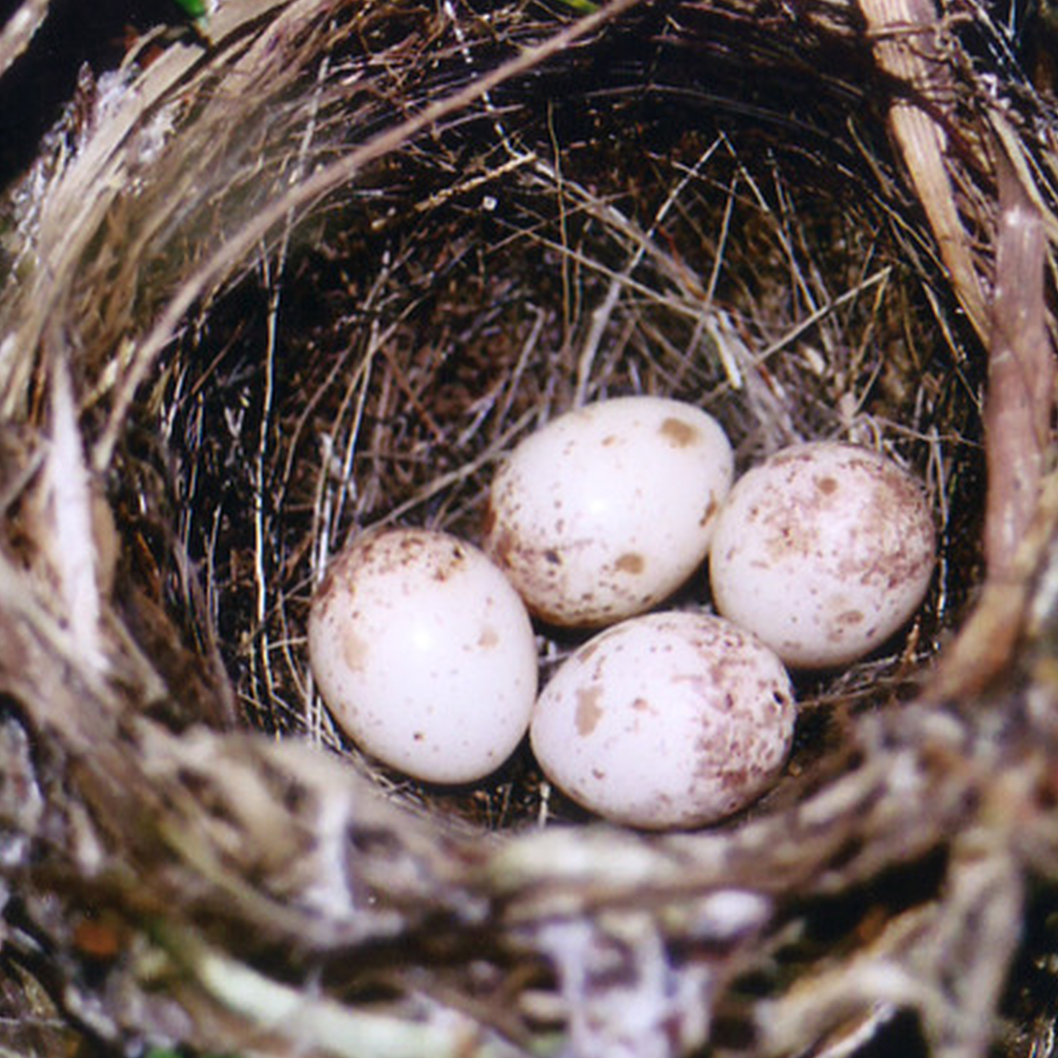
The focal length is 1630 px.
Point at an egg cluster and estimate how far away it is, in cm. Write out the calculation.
Location: (605, 572)
Edges: (318, 685), (933, 536)
Apparent size = √((933 - 318)² + (685 - 536)²) = 633 px
True size ≈ 4.5 cm
Depth = focal length × true size / apparent size = 1630 × 4.5 / 633 = 11.6 cm
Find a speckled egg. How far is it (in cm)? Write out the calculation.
Location: (667, 721)
Edges: (531, 741), (795, 703)
Apparent size = √((795 - 531)² + (741 - 703)²) = 267 px
True size ≈ 1.8 cm
Depth = focal length × true size / apparent size = 1630 × 1.8 / 267 = 11.0 cm
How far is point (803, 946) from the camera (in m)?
0.091
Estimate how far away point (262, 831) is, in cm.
8.8
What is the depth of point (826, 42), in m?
0.109
